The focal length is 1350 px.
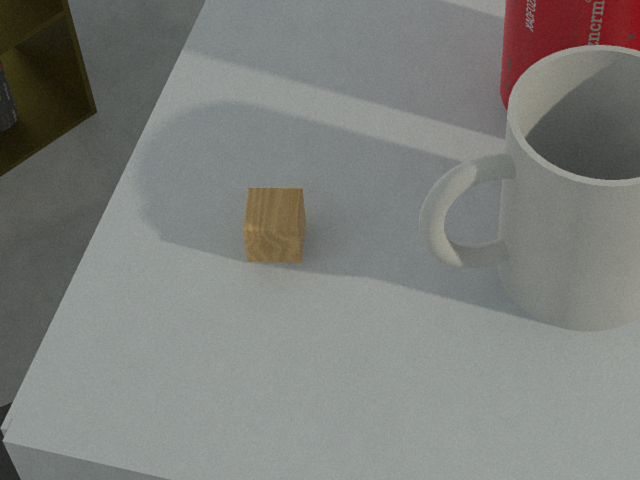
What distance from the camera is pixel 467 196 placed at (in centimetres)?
60.9

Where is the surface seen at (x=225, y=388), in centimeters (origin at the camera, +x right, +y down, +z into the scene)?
(-3.9, 6.1, 55.3)

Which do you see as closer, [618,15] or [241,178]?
[618,15]

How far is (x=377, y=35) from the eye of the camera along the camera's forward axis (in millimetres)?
677

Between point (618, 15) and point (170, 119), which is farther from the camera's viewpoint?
point (170, 119)

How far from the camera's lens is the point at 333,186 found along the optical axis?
0.62 meters

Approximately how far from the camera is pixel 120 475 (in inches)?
21.18

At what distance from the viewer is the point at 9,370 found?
2.03m

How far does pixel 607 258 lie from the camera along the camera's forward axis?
0.52 metres

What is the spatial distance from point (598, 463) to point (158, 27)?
2048mm

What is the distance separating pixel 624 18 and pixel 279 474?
231 mm

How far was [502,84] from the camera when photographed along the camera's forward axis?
63.0 centimetres

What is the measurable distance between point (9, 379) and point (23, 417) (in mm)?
1511

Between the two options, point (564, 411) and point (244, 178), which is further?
point (244, 178)

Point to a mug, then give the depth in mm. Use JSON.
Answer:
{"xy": [554, 211], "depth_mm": 509}

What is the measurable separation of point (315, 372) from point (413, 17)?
0.22m

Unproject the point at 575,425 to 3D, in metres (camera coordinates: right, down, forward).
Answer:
(0.101, 0.073, 0.534)

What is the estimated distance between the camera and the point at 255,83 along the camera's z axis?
661mm
